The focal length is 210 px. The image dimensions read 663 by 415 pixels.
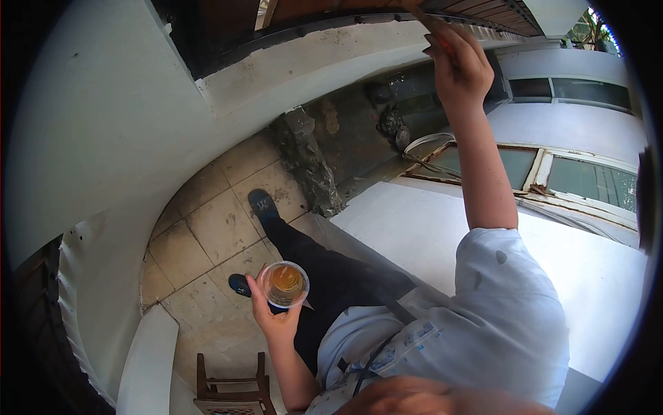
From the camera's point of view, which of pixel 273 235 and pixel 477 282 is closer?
pixel 477 282

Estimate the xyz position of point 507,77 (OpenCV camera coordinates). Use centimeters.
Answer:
(267.7, -187.0, 189.7)

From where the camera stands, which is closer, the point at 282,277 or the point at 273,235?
the point at 282,277

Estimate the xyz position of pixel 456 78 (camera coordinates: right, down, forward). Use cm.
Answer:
(15.0, -14.6, 18.6)

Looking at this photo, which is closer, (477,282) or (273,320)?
(477,282)

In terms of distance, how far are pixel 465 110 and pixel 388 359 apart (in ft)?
1.13

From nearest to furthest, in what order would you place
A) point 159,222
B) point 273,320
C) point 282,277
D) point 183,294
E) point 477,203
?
point 477,203 < point 273,320 < point 282,277 < point 159,222 < point 183,294

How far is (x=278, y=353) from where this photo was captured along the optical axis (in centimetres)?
32.8

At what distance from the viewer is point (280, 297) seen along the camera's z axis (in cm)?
37.9

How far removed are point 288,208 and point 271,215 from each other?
154 mm

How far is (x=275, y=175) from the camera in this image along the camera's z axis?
1120mm

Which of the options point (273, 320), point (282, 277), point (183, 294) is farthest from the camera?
point (183, 294)

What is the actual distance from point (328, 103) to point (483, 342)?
1.39 meters

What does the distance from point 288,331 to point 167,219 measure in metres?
1.00

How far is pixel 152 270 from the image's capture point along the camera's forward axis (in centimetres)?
88.3

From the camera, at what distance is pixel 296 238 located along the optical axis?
35.19 inches

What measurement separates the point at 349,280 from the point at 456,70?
1.674 feet

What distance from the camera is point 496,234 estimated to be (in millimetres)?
245

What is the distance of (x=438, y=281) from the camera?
444 millimetres

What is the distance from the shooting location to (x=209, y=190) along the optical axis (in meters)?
1.00

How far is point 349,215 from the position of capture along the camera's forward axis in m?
0.95

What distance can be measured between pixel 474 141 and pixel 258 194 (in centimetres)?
103.8

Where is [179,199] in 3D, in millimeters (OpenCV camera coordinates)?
(-803, -14, 930)
